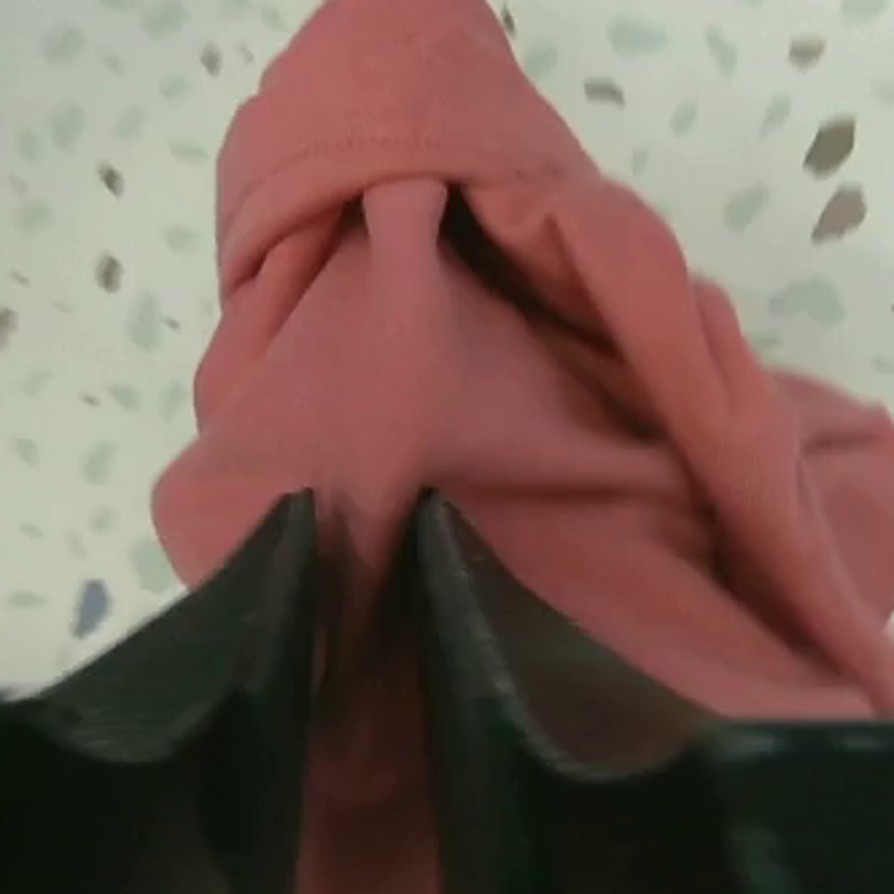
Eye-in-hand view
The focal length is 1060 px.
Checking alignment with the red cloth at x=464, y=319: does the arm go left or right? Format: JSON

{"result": "right"}

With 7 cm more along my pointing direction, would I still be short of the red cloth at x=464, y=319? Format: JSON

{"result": false}

